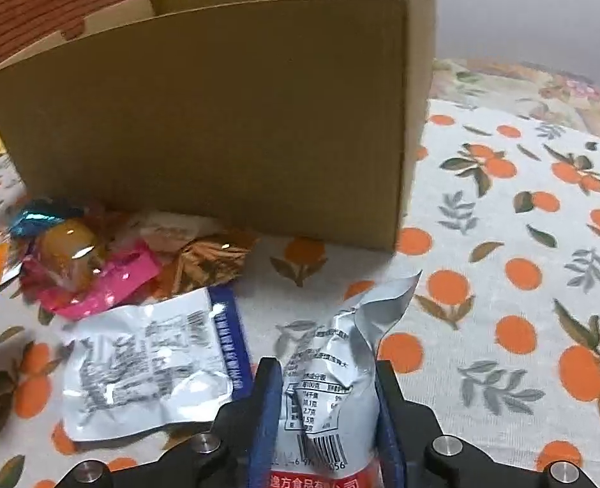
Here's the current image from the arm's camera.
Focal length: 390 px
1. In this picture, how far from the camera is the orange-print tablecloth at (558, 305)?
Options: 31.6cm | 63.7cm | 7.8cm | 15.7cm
15.7cm
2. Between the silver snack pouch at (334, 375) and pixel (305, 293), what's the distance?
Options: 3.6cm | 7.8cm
7.8cm
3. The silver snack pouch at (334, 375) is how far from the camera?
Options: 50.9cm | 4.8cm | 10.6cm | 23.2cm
10.6cm
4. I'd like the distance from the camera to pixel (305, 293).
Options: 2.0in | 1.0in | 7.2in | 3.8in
7.2in
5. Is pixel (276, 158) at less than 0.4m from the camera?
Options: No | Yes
Yes
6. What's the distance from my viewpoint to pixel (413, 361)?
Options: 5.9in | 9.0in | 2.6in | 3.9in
5.9in
